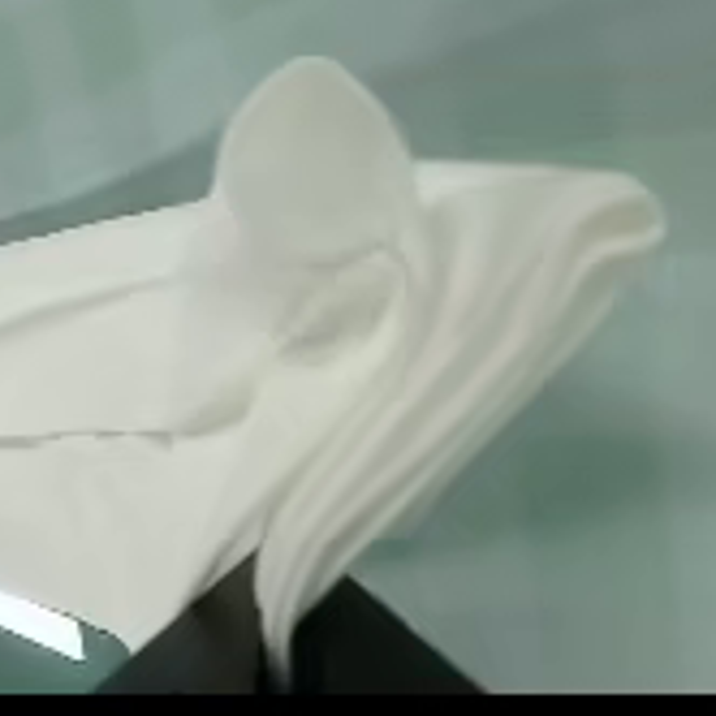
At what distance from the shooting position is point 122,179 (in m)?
0.340

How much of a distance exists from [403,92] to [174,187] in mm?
106

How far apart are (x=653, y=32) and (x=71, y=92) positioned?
0.731 ft

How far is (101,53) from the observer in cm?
32.7

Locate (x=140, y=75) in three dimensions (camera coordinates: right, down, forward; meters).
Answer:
(-0.070, -0.091, 0.315)

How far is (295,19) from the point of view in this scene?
0.856 ft

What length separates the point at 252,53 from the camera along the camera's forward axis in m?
0.276

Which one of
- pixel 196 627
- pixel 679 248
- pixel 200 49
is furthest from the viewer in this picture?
pixel 200 49

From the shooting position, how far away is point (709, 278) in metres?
0.202

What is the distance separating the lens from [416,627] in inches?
11.32

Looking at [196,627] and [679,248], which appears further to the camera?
[679,248]

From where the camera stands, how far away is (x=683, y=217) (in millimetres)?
203

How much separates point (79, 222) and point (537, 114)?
207mm

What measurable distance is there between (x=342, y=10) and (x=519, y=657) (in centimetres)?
17.2

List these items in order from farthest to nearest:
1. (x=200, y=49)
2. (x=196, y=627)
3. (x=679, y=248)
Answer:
(x=200, y=49) > (x=679, y=248) > (x=196, y=627)

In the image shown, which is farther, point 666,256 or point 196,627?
point 666,256

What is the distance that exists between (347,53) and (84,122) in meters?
0.136

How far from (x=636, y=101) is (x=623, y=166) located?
0.52 inches

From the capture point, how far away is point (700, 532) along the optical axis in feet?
0.715

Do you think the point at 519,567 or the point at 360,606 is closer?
the point at 360,606

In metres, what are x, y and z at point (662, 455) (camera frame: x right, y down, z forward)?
(0.065, 0.021, 0.220)

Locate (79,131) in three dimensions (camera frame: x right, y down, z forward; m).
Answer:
(-0.100, -0.082, 0.352)

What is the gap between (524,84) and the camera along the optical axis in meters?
0.218
